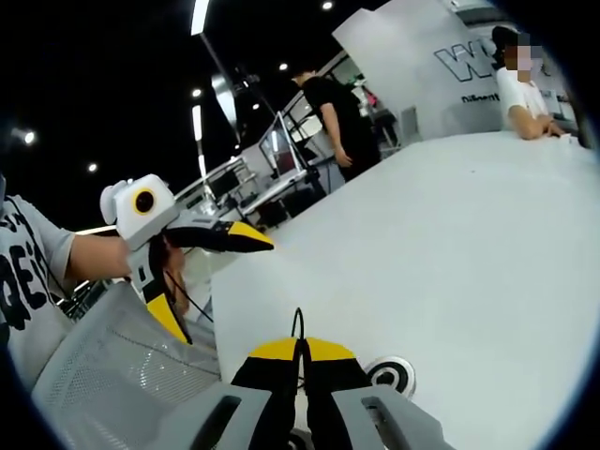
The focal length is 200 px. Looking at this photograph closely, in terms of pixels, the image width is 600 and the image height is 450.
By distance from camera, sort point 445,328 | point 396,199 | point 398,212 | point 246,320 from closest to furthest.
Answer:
1. point 445,328
2. point 246,320
3. point 398,212
4. point 396,199

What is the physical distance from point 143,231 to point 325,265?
0.249 metres

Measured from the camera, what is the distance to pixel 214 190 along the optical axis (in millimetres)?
2434

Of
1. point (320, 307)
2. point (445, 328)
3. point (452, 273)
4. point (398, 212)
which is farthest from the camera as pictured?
point (398, 212)

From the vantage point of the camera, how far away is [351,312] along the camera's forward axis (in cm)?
19.7

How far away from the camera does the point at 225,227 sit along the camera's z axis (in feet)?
0.564

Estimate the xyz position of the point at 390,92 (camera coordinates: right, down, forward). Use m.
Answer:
(0.840, -1.389, 1.374)

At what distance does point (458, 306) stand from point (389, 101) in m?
2.061

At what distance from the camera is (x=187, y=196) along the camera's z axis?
10.682 ft

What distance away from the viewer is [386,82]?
1.316 metres

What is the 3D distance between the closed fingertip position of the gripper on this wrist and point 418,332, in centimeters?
9.7

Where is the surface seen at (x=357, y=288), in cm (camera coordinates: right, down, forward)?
(6.6, 5.9, 22.4)

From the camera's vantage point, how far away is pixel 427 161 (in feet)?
1.539

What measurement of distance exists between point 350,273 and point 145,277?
23.4cm

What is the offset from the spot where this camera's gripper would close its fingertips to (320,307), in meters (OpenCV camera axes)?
(0.018, 0.022, 0.102)

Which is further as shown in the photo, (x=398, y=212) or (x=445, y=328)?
(x=398, y=212)

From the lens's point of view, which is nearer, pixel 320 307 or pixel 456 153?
pixel 320 307

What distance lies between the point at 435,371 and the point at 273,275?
0.308 m

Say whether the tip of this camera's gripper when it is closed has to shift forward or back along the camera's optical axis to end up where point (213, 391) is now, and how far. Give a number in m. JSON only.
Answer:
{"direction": "back", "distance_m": 0.079}

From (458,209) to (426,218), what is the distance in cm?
5.8

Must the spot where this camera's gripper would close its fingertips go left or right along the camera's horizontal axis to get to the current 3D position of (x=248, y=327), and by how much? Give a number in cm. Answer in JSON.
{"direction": "left", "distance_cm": 8.0}

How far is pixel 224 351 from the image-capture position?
0.766 feet

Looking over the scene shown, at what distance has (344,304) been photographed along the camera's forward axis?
0.698 feet

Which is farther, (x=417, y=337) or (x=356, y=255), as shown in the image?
(x=356, y=255)

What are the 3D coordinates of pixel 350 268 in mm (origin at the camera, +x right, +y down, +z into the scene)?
(66, 41, 265)

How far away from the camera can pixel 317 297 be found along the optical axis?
0.247 meters

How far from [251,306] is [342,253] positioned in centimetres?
17.0
